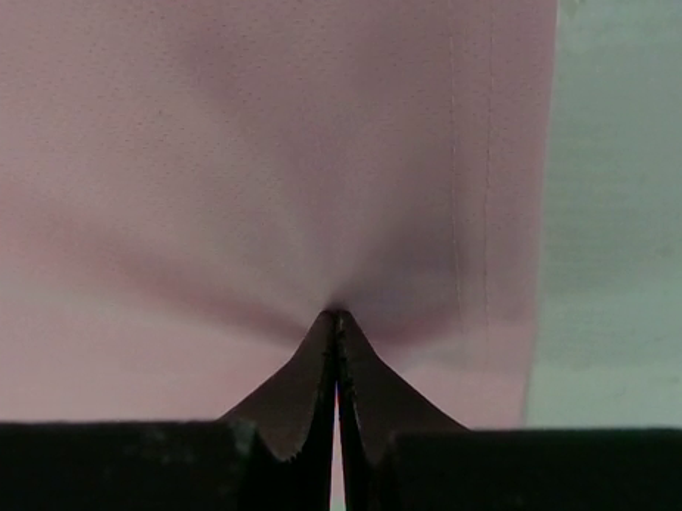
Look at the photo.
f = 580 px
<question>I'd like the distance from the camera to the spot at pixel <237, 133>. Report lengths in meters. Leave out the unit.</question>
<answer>0.108</answer>
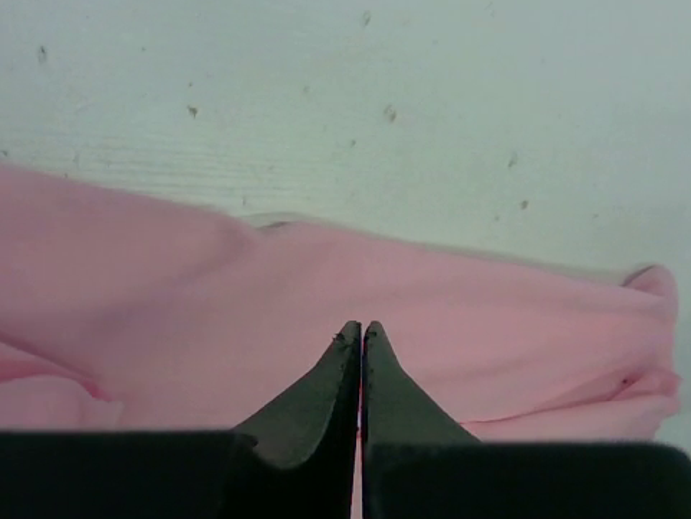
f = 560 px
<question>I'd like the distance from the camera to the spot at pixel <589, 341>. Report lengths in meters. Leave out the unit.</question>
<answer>0.358</answer>
